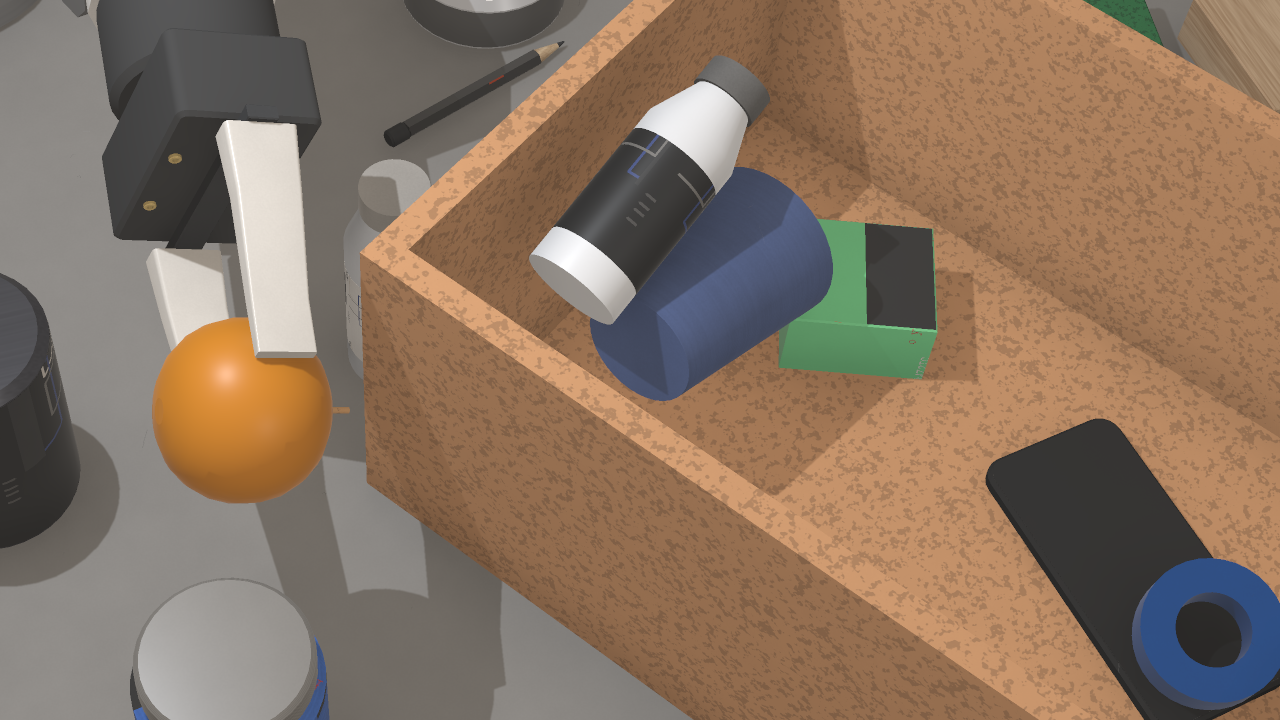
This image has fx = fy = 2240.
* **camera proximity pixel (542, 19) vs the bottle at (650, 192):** bottle at (650, 192)
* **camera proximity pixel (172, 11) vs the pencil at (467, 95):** pixel (172, 11)
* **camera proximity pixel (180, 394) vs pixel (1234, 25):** pixel (180, 394)
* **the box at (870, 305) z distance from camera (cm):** 101.3
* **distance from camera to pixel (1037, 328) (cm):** 106.3
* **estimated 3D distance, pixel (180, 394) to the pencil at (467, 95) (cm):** 35.5
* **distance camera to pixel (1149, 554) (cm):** 98.9
